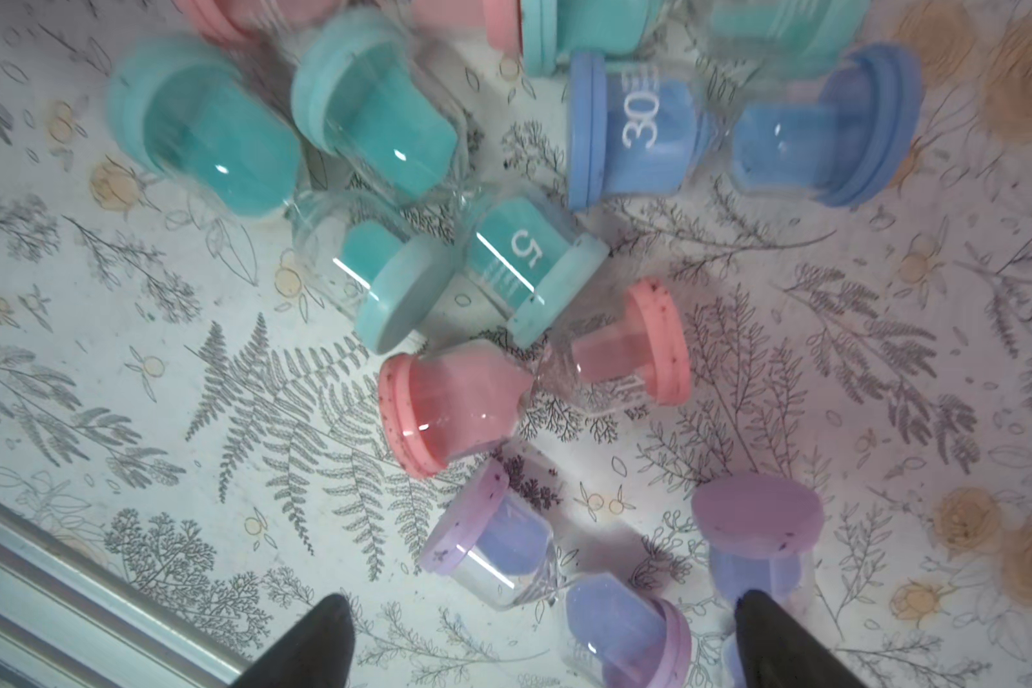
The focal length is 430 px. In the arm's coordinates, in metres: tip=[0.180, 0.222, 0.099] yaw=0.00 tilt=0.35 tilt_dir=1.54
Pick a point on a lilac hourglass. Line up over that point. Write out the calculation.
Lilac hourglass: at (513, 546)
Spot straight below the gripper: (542, 475)
Gap right in the picture ≈ -0.011 m
Gap up in the picture ≈ -0.012 m
Picture right, in the arm's axes = (cos(yaw), sin(yaw)) = (cos(0.00), sin(0.00)) = (1.000, 0.000)
Picture up, in the arm's axes = (-sin(yaw), cos(yaw)) = (0.000, 1.000)
Move = gap right × picture right + gap up × picture up = -0.011 × (1.000, 0.000) + (-0.012) × (0.000, 1.000) = (-0.011, -0.012) m
Goal = tip + move = (0.180, 0.222) + (-0.011, -0.012) = (0.169, 0.210) m
Length of the move = √((-0.011)² + (-0.012)²) = 0.016 m
Lined up before the move (within 0.02 m)? 0.016 < 0.02, so yes
